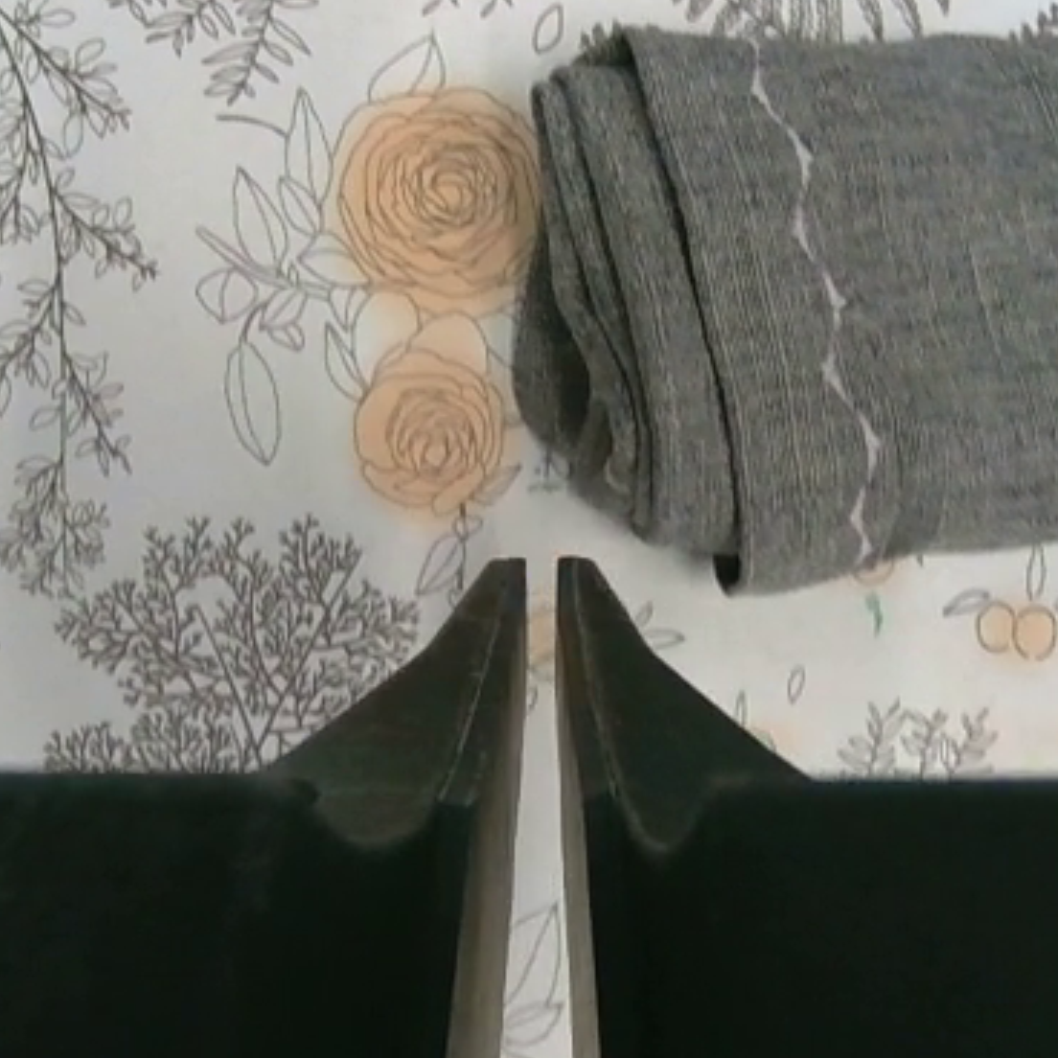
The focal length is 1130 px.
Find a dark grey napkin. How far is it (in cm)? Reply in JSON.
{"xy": [872, 300], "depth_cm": 17.6}
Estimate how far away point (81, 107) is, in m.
0.19
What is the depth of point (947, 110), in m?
0.18
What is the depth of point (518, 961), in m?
0.20
